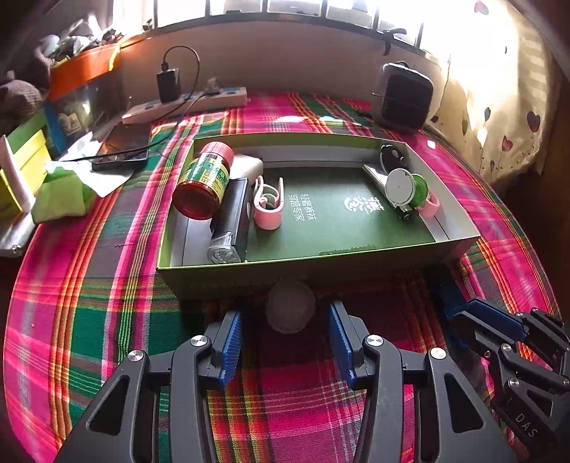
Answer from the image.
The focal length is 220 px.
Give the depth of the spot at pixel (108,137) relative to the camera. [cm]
21.5

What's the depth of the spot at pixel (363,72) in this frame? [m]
0.416

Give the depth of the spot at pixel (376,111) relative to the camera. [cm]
33.3

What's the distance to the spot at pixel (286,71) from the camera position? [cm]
41.7

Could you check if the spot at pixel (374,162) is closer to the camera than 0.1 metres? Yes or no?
No.

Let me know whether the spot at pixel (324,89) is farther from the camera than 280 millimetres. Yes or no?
Yes.

